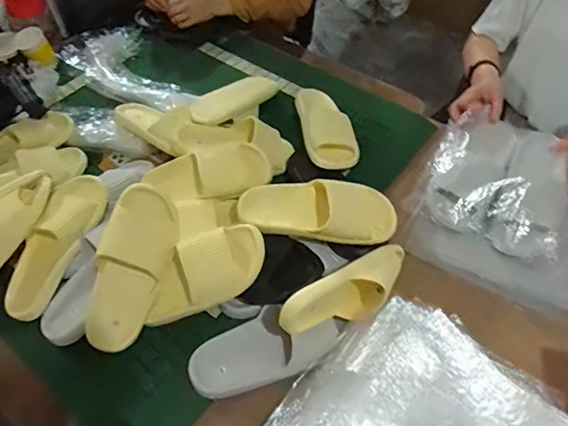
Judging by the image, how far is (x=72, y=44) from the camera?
41.43 inches

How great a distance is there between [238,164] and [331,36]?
169.2cm

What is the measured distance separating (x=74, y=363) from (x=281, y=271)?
342 millimetres

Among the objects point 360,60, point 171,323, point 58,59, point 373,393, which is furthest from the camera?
point 360,60

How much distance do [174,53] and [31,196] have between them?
550 mm

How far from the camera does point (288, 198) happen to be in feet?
2.41

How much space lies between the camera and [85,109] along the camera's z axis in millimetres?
962

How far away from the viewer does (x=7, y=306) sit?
27.59 inches

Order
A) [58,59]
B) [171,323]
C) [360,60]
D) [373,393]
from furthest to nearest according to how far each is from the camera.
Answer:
[360,60] > [58,59] > [171,323] > [373,393]

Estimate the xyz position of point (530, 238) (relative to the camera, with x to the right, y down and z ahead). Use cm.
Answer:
(41.3, 4.3, 76.1)

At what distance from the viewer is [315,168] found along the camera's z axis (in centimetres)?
86.3

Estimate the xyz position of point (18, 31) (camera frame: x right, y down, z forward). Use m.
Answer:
(-0.592, -0.406, 1.013)

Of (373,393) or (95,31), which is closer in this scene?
(373,393)

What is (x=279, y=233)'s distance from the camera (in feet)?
2.30

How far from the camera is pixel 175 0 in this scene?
1.06 metres

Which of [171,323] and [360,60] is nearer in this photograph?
[171,323]

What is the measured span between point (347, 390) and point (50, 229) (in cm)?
50.5

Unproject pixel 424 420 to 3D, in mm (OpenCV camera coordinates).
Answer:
(183, 271, 594)

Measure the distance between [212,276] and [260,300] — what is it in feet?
0.30

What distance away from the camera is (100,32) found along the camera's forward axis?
109.4cm

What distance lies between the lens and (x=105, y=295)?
677 mm

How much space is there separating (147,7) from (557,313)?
108.5 cm

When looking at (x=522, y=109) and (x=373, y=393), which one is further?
(x=522, y=109)
